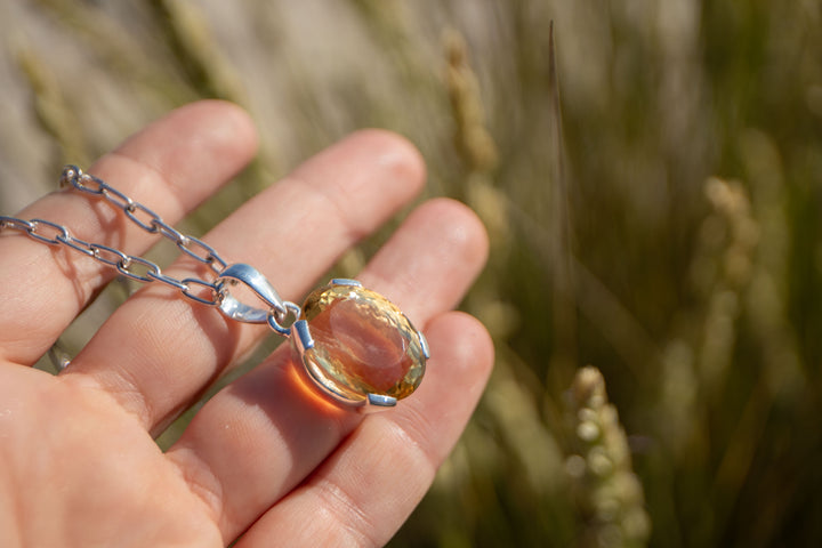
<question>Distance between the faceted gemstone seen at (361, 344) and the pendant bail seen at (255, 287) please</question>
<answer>21 millimetres</answer>
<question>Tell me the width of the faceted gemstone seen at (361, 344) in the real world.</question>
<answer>18 millimetres</answer>
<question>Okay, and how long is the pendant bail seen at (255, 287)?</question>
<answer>13 millimetres</answer>
